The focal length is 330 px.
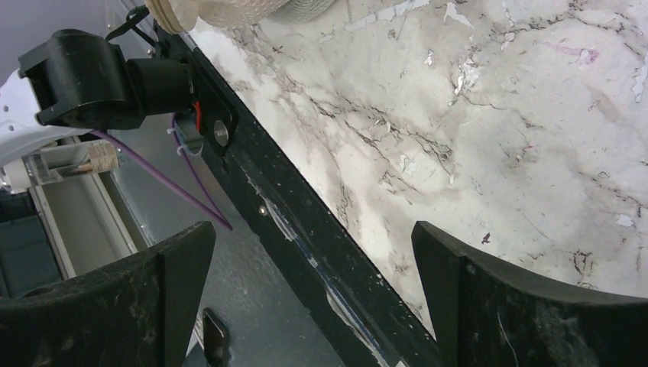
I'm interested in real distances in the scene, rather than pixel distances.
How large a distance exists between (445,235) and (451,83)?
4.12 inches

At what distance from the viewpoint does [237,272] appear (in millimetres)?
467

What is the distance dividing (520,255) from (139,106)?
1.190 ft

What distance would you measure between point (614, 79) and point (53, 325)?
0.204 m

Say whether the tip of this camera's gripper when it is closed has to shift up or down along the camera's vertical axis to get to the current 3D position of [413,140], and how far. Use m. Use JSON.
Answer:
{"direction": "up", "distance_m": 0.048}

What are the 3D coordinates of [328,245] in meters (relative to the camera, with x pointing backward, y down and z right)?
(-0.308, 0.055, 0.002)

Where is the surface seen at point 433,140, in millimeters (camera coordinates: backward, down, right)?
(-206, -28, 67)

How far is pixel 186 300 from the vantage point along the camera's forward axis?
118mm

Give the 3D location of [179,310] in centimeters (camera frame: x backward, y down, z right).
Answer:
(-11.3, 4.2, -5.0)

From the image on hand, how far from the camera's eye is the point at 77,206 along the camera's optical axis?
2.080m

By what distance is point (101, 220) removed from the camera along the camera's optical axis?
2.084m

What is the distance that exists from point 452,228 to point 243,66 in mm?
245

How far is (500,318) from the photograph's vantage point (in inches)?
2.95

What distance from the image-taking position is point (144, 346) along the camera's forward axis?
0.091m

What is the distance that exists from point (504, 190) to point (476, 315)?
0.390 ft

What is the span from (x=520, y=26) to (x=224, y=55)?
0.915 feet

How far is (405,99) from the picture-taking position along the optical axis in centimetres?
21.2

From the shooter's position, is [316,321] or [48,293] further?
[316,321]

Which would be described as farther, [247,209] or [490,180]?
[247,209]

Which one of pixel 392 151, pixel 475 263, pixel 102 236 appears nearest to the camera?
pixel 475 263

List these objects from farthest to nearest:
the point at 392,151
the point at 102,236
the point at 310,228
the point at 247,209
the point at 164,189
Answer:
the point at 102,236, the point at 164,189, the point at 247,209, the point at 310,228, the point at 392,151

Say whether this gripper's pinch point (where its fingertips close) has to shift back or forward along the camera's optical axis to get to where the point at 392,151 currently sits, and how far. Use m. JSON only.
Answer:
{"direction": "forward", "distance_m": 0.081}

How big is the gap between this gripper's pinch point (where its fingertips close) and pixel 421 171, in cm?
10.1

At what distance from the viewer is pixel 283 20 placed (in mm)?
268

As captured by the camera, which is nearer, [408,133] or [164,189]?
[408,133]

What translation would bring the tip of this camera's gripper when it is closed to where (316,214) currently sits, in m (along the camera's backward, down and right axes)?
(-0.160, 0.008, -0.002)

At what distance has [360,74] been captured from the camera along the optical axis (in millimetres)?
231
